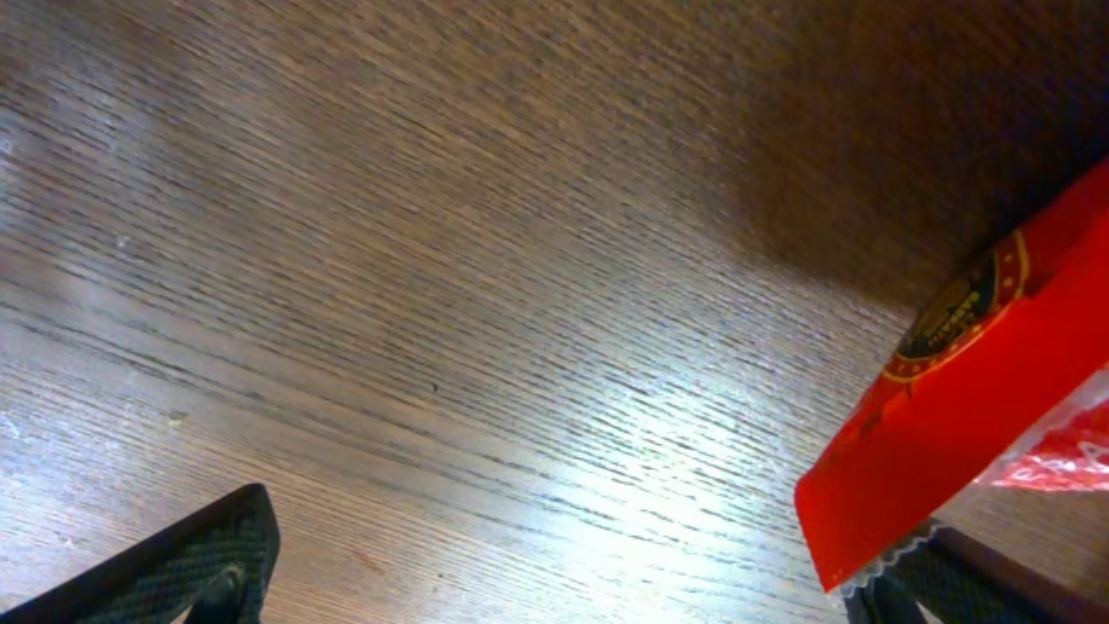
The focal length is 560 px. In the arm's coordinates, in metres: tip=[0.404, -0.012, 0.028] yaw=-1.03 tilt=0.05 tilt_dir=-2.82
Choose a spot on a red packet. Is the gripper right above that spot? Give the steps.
Red packet: at (983, 406)
Spot straight below the gripper: (554, 379)
Offset right in the picture ≈ 0.057 m
Offset up in the picture ≈ 0.030 m, ignoring height (the point only appears below the landing spot because of the viewpoint)
Picture right, in the arm's axes = (cos(yaw), sin(yaw)) = (cos(-1.03), sin(-1.03)) = (0.515, -0.857)
Picture up, in the arm's axes = (-sin(yaw), cos(yaw)) = (0.857, 0.515)
Move = offset right * picture right + offset up * picture up = 0.057 * (0.515, -0.857) + 0.030 * (0.857, 0.515) = (0.055, -0.033) m
New position = tip + move = (0.404, -0.012) + (0.055, -0.033) = (0.459, -0.045) m
Distance to move = sqrt(0.055^2 + (-0.033)^2) = 0.064 m
Lined up (within 0.02 m)? 0.064 >= 0.02, so no
